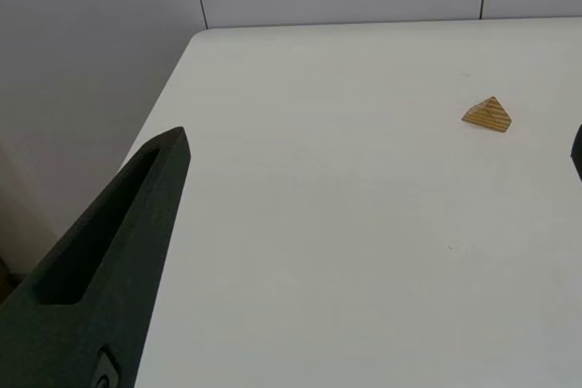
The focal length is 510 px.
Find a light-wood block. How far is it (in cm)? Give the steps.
Position in the image: (489, 116)
Edges: (473, 107), (510, 118)
Apparent size = sqrt((510 - 473)^2 + (118 - 107)^2) = 39 px
Actual size: about 4.0 cm
Depth = focal length * actual size / apparent size = 510 * 4.0 / 39 = 52.3 cm
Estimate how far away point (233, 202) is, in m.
0.461
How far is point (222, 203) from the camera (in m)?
0.459
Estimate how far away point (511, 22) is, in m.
0.717
